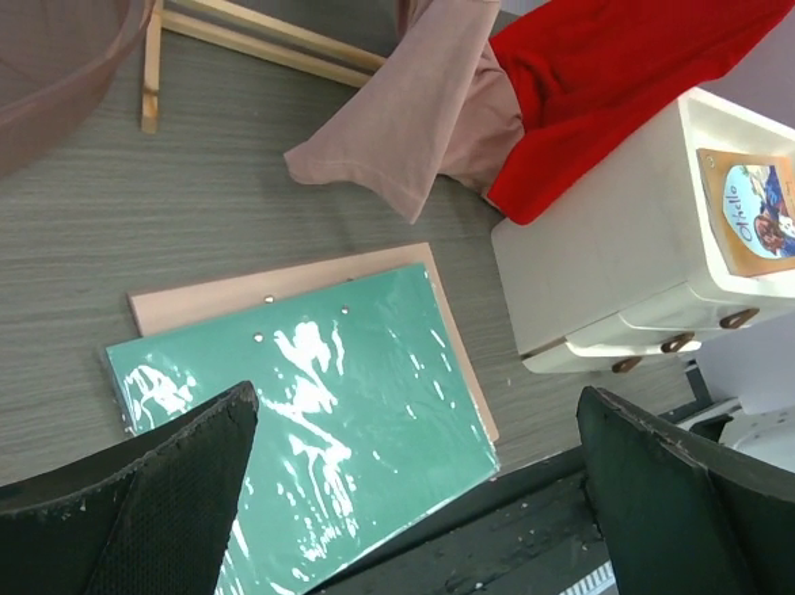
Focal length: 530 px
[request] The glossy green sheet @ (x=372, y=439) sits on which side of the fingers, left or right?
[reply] left
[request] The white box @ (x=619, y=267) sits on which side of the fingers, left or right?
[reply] right
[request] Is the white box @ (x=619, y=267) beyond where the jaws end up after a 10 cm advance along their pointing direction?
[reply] Yes.
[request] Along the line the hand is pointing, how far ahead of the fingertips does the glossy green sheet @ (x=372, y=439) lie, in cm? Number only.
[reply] 15.6
